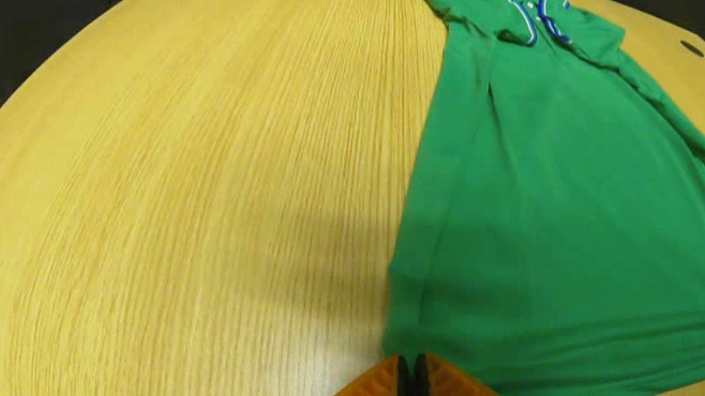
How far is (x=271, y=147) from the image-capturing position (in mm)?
194

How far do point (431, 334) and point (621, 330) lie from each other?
4.22 inches

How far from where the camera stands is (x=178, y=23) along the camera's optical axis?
0.946 feet

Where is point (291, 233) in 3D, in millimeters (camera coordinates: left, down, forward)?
(30, 19, 165)

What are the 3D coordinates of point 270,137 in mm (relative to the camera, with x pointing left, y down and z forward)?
(49, -41, 198)

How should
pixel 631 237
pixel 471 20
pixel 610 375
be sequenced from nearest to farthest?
pixel 610 375 → pixel 631 237 → pixel 471 20

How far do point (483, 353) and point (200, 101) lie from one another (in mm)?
243

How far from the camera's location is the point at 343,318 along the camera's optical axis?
0.475 feet

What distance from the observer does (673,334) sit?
11.8cm

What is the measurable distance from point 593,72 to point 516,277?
0.811 feet

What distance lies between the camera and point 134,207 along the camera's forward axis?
0.171 meters

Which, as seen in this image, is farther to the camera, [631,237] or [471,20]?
[471,20]

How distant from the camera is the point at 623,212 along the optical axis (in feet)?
0.546

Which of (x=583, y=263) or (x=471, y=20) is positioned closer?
(x=583, y=263)

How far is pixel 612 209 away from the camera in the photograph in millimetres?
168

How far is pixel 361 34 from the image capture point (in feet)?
0.871

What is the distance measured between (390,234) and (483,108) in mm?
121

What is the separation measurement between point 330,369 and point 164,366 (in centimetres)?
8.4

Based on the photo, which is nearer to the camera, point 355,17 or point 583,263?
point 583,263

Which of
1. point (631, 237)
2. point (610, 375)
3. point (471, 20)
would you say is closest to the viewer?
point (610, 375)

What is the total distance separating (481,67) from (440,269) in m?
0.180

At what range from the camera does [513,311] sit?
140mm

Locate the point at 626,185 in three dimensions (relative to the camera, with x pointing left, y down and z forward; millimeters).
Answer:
(-183, -14, 178)
